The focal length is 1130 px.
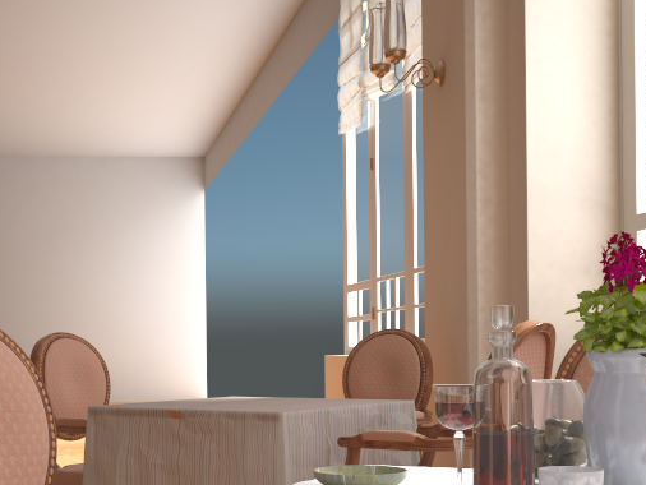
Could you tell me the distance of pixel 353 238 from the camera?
8.26 meters

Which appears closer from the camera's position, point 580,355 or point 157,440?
point 580,355

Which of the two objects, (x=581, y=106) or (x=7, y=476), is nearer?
(x=7, y=476)

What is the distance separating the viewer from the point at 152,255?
18399 millimetres

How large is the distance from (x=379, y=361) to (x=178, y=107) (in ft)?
35.6

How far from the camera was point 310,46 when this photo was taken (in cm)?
1024

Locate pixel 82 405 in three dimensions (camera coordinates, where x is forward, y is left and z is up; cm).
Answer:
(420, 91, -61)

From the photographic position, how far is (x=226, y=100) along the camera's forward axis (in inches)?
572

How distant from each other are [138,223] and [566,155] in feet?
48.2

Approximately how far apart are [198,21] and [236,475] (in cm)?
833

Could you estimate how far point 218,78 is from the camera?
13.4 m

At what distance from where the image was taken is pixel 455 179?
177 inches

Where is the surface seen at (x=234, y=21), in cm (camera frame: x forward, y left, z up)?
(1110, 86, 212)

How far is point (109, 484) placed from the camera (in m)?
3.53

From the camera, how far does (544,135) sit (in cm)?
423

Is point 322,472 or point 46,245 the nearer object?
point 322,472

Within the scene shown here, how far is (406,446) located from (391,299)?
413 cm

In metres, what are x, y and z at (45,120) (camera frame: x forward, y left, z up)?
(15.42, 3.79, 1.67)

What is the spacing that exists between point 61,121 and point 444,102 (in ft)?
38.3

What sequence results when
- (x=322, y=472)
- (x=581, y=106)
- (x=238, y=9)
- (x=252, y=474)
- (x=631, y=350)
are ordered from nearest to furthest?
(x=631, y=350), (x=322, y=472), (x=252, y=474), (x=581, y=106), (x=238, y=9)

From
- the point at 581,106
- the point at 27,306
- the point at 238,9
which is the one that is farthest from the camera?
the point at 27,306

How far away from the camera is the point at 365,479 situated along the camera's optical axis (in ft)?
4.44

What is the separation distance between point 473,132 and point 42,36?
7.93 m
